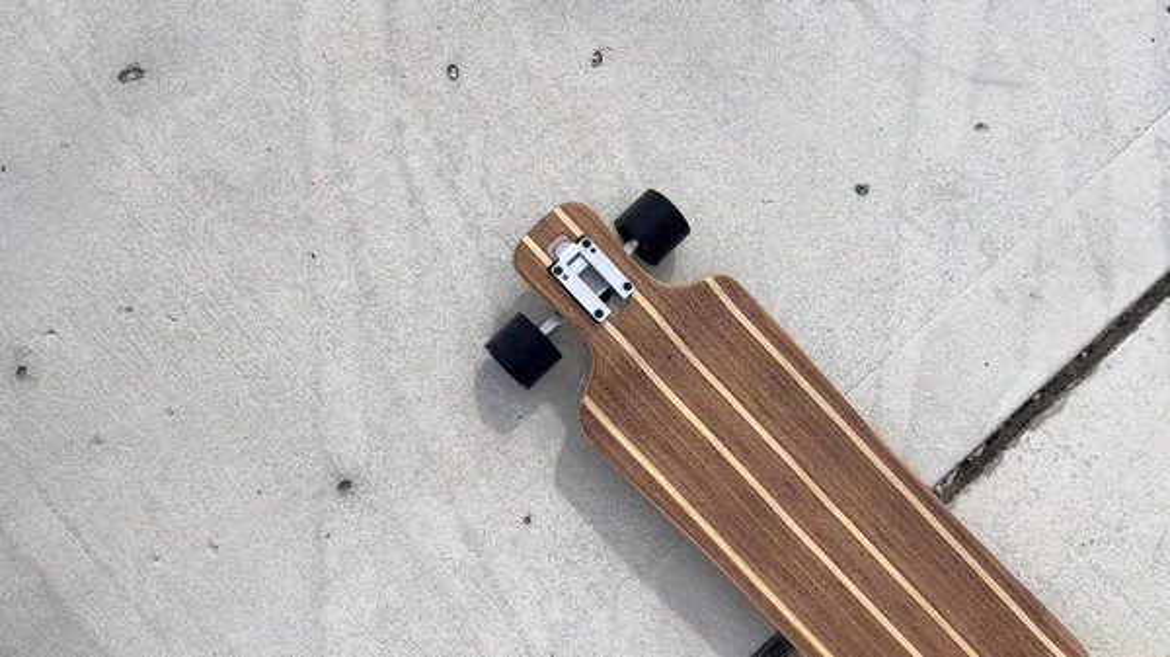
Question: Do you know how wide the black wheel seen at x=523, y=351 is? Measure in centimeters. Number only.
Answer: 5.4

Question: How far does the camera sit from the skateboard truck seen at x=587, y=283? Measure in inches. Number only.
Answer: 68.8

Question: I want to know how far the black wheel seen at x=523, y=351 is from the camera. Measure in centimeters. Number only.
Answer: 173.6

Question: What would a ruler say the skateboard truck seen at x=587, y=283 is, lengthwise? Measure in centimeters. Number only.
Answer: 24.8

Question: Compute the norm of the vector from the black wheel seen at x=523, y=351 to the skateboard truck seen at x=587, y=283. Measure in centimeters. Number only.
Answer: 10.0

